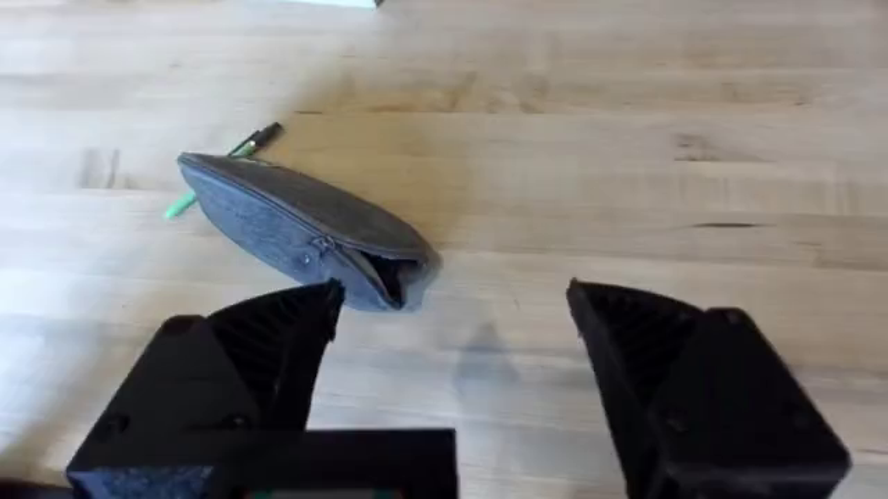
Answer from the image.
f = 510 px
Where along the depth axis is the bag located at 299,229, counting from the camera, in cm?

40.4 cm

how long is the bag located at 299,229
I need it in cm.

22.6 cm

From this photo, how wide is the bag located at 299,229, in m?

0.088 m

